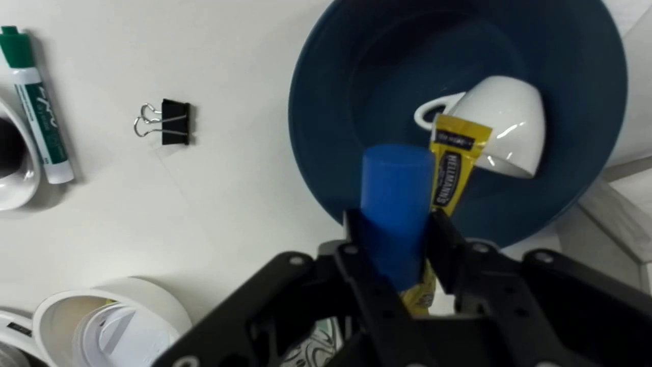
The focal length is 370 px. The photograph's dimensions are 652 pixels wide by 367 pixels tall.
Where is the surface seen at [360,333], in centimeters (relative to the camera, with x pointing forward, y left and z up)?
(8.8, -0.8, -3.5)

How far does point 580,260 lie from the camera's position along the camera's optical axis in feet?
0.805

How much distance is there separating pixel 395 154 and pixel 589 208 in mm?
151

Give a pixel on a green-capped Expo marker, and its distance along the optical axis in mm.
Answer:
(43, 115), 288 mm

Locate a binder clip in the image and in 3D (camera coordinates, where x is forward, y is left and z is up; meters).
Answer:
(175,122), at (0.283, 0.116, 0.048)

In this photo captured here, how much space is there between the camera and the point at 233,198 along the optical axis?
0.317m

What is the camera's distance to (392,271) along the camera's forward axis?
0.160 metres

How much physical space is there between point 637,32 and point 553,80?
64 mm

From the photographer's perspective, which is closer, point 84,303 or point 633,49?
point 633,49

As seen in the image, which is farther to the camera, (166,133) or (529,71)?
(166,133)

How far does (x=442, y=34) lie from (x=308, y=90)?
0.095 meters

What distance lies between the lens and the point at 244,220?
326mm

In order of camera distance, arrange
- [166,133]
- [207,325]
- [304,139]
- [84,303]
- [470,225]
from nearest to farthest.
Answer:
[207,325] → [304,139] → [470,225] → [166,133] → [84,303]

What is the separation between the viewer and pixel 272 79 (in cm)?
26.8

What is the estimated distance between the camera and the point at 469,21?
0.234 meters

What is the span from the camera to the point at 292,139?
218 mm

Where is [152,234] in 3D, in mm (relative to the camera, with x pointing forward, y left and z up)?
(344, 163, -45)

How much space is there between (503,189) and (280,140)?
164mm

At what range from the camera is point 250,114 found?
282mm
